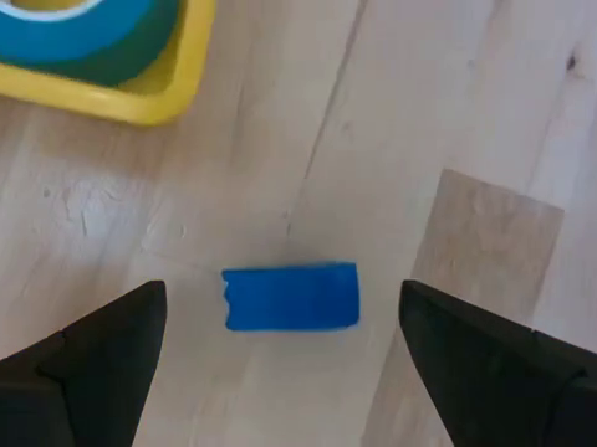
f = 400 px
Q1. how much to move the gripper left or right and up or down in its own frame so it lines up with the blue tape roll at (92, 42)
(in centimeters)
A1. Left 4.9 cm, up 6.4 cm.

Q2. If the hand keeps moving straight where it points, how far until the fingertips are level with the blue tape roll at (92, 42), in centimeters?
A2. 1.1 cm.

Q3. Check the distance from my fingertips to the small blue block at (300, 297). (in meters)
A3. 0.004 m.

